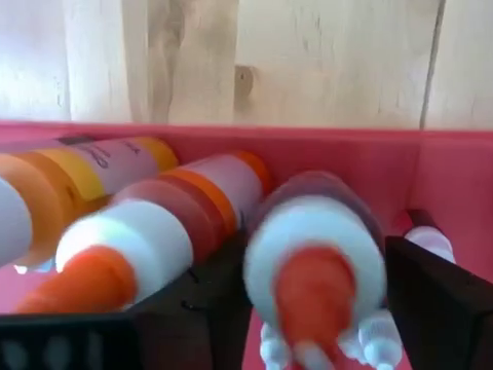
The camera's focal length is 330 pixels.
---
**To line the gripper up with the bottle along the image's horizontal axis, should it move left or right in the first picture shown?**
left

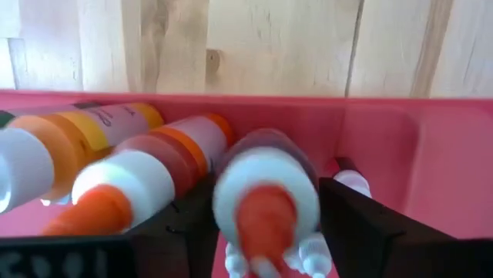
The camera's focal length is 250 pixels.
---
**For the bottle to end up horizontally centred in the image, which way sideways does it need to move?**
right

